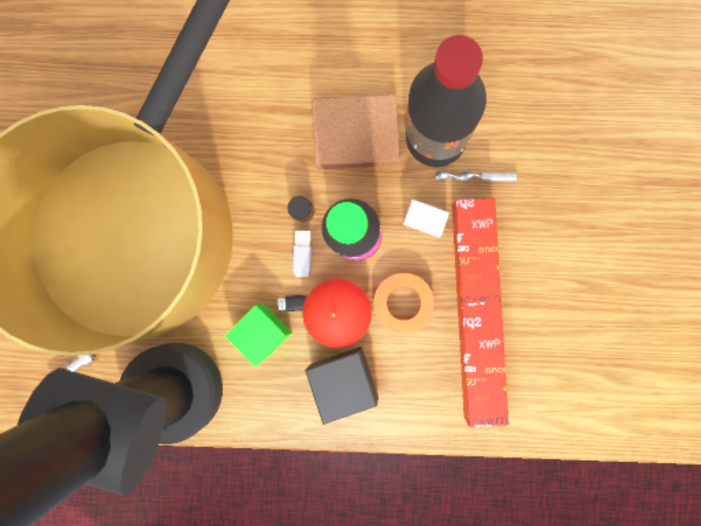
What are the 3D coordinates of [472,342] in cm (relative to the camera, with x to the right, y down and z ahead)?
(10.8, 7.0, 59.6)

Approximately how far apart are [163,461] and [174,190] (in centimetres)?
85.8

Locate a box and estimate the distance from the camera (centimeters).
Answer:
(480, 313), 59.6 centimeters

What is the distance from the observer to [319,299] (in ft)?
1.959

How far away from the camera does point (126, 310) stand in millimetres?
659

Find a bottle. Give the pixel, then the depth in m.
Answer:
[351,228], 0.503 m

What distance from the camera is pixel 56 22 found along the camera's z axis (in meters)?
0.675

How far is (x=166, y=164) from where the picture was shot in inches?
25.99

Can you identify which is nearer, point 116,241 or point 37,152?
point 37,152

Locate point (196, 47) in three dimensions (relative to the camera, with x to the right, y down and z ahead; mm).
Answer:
(-122, -172, 538)

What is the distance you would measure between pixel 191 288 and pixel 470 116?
10.34 inches

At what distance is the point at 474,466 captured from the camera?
4.325ft

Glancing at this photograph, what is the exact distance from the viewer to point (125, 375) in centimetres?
62.5

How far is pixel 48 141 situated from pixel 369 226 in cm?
30.0

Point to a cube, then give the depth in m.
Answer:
[258,334], 0.614 m

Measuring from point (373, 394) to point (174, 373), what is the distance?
176 millimetres

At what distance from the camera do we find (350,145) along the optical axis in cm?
62.7

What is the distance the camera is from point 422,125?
20.00 inches
